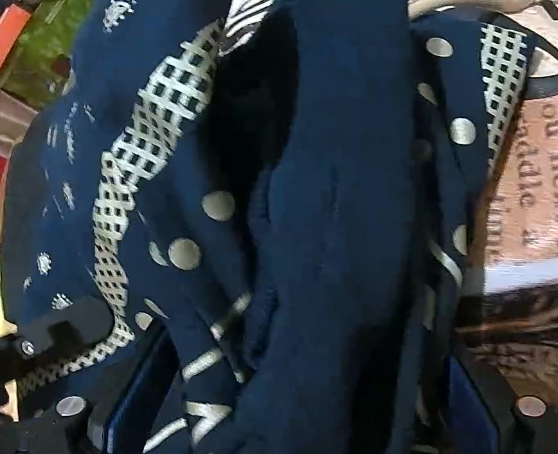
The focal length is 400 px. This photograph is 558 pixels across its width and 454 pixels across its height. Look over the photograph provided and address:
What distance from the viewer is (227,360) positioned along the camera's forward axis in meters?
0.091

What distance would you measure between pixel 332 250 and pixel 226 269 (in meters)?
0.025

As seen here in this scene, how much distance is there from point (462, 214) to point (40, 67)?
5.299ft

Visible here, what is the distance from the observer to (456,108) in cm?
9.9

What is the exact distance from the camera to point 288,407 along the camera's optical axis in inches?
3.06

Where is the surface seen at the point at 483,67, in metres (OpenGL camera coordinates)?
(0.060, 0.047, -0.099)

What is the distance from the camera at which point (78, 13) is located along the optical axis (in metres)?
1.271

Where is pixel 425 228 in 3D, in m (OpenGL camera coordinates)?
(0.035, 0.000, -0.090)

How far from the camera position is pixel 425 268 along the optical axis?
0.088 m

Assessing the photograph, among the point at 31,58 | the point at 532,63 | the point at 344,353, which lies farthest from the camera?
the point at 31,58

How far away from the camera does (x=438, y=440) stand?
3.62 inches

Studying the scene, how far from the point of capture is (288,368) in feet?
0.263

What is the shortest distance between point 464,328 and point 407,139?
0.060 meters

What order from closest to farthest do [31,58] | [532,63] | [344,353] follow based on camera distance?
[344,353] < [532,63] < [31,58]

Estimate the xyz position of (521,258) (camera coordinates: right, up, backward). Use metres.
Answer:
(0.067, -0.009, -0.095)

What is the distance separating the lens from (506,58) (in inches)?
3.84

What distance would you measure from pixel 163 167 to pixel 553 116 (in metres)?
0.110

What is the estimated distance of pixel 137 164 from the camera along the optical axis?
9.5 cm

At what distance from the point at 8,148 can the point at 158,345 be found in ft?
6.077

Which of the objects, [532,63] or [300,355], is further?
[532,63]

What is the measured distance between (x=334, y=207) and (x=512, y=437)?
6.3cm

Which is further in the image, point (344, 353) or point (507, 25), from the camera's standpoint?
point (507, 25)

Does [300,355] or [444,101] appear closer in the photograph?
[300,355]
